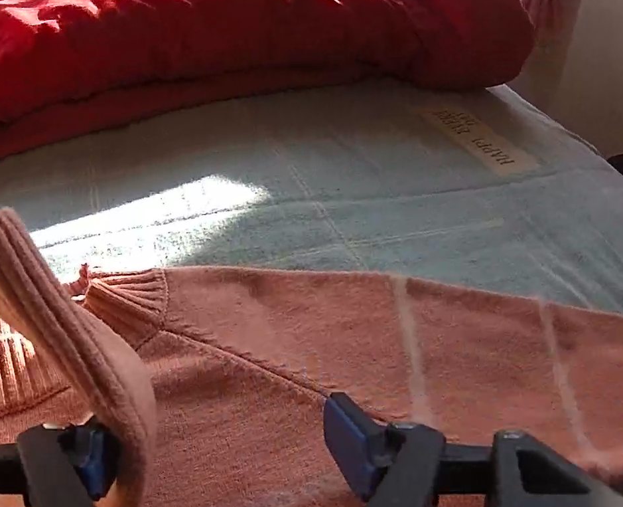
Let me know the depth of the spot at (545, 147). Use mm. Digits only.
545

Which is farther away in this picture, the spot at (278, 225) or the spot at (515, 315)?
spot at (278, 225)

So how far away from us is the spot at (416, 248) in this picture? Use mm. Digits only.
348

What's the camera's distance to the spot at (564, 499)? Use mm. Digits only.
66

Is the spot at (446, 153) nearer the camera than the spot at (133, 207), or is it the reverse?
spot at (133, 207)

